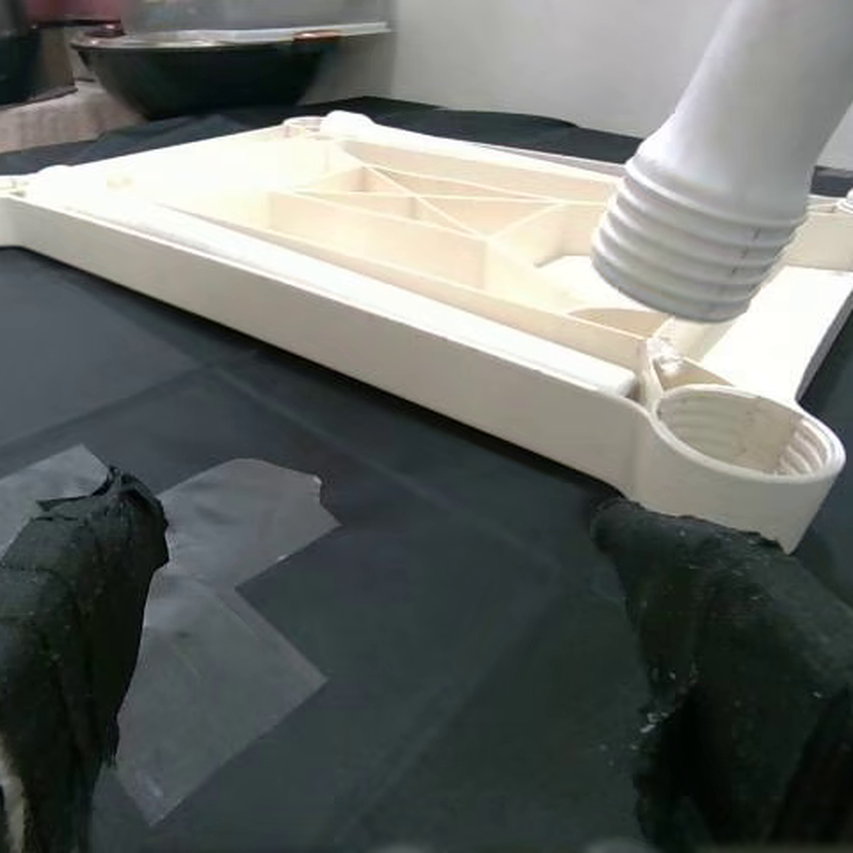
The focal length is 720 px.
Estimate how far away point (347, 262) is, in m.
0.360
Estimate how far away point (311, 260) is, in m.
0.354
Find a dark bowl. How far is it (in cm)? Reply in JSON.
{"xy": [166, 79], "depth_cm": 84.5}
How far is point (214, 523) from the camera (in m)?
0.239
